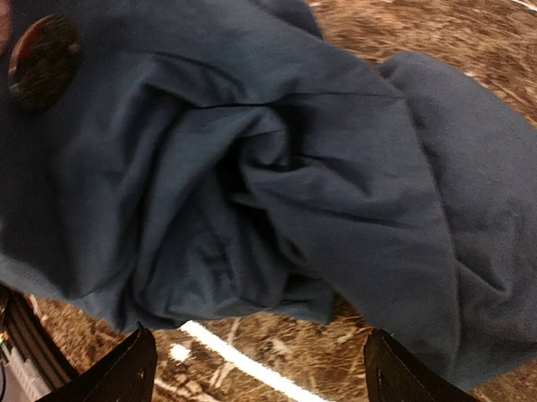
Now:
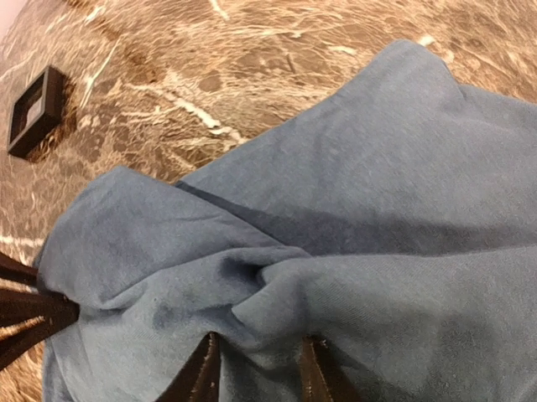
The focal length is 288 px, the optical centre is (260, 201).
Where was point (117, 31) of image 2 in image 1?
hidden
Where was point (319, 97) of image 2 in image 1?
hidden
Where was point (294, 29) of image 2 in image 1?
[378, 57]
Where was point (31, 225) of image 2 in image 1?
hidden
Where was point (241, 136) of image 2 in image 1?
hidden
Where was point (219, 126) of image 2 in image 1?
hidden
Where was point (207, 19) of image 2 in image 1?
hidden
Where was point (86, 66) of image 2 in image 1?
hidden
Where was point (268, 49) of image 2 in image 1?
hidden
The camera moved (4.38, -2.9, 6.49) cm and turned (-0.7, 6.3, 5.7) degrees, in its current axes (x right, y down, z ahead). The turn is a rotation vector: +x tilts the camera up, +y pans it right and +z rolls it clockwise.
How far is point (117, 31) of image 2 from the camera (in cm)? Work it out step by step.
Same point in image 1: hidden, so can't triangulate
Estimated depth ≈ 20.9 cm
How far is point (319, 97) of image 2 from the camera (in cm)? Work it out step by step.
Same point in image 1: hidden, so can't triangulate
Estimated depth ≈ 14.2 cm
